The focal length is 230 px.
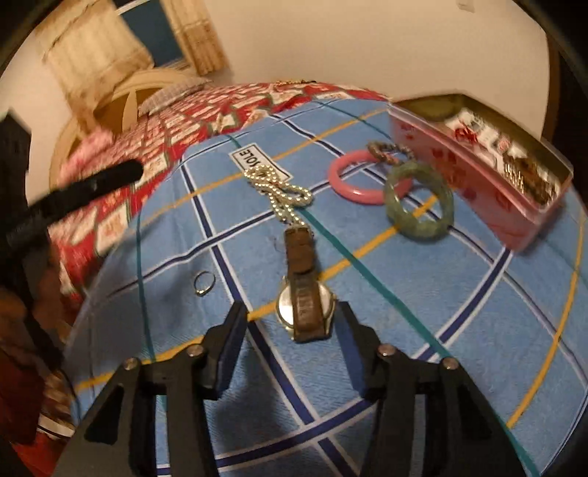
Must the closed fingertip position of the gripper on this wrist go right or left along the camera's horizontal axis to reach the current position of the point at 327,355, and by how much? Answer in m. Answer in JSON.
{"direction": "right", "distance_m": 0.020}

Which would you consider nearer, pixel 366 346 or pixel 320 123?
pixel 366 346

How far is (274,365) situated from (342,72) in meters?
1.794

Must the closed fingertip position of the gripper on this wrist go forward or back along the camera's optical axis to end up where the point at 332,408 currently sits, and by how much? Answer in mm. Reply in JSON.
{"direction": "back", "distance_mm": 40}

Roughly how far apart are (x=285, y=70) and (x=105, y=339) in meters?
2.295

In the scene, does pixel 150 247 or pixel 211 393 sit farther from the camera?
pixel 150 247

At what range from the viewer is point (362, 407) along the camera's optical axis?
0.085 meters

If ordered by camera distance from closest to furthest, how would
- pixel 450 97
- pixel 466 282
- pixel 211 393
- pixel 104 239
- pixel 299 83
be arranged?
1. pixel 211 393
2. pixel 466 282
3. pixel 450 97
4. pixel 104 239
5. pixel 299 83

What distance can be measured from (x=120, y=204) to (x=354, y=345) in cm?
40.6

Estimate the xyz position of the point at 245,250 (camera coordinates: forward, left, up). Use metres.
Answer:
(0.166, 0.031, 0.000)

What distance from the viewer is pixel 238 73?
171.9 cm

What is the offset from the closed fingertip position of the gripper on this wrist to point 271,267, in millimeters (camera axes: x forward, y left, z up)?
(23, 11, 25)

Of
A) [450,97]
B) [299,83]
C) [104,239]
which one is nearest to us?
[450,97]

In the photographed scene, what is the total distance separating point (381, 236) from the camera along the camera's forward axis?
0.479ft

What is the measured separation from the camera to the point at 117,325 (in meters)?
0.141

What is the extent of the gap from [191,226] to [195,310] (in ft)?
0.279

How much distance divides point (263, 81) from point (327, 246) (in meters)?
2.513

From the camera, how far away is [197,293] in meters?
0.150

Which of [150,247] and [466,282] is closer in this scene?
[466,282]

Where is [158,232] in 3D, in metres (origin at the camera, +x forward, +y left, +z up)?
(0.199, 0.128, 0.018)

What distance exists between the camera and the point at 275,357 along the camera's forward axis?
11.3 centimetres

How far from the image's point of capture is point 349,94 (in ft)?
1.276

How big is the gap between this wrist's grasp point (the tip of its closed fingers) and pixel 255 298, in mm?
24

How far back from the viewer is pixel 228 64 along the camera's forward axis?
5.231 ft

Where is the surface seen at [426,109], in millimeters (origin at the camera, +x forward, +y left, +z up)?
(187, -164, 166)

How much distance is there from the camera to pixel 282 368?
0.354 ft

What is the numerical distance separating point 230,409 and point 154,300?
0.339 feet
